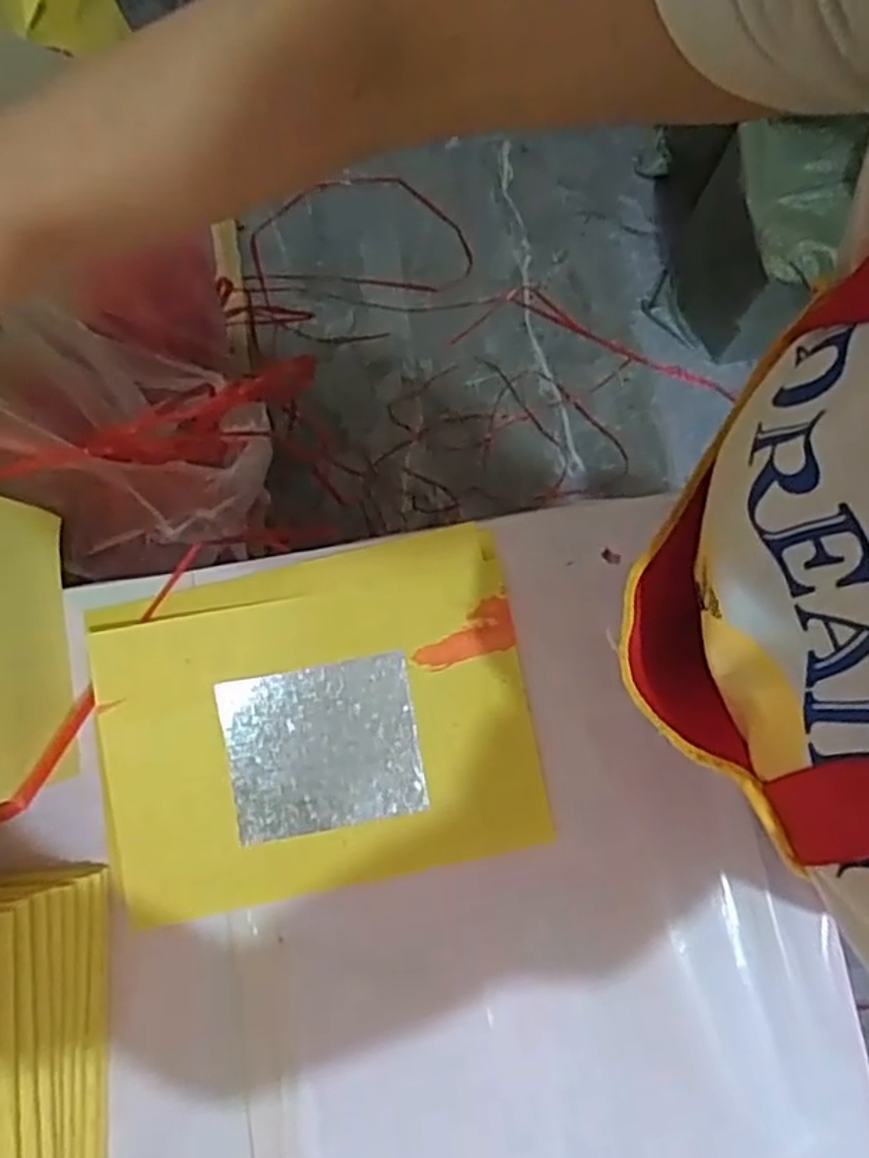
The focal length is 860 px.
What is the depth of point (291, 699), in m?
0.45
